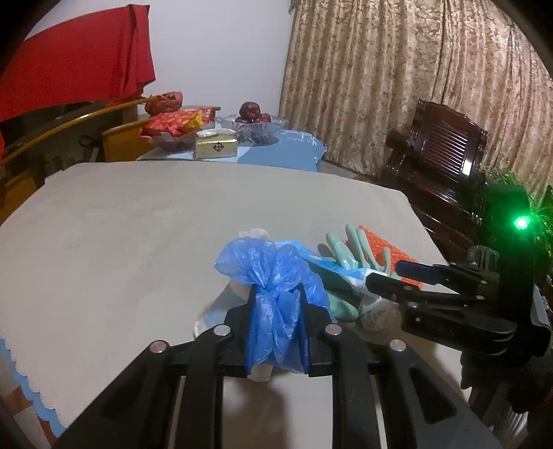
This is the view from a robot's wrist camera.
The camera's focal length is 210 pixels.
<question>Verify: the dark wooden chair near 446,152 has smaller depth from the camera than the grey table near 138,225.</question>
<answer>no</answer>
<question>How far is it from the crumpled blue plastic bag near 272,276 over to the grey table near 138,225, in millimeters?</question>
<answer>297 mm</answer>
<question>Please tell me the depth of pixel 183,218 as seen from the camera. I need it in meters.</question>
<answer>0.329 m</answer>
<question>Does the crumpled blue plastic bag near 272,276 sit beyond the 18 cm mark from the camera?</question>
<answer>no</answer>
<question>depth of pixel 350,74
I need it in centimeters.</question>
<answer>159.9 cm</answer>
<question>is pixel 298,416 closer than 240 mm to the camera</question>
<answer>yes</answer>
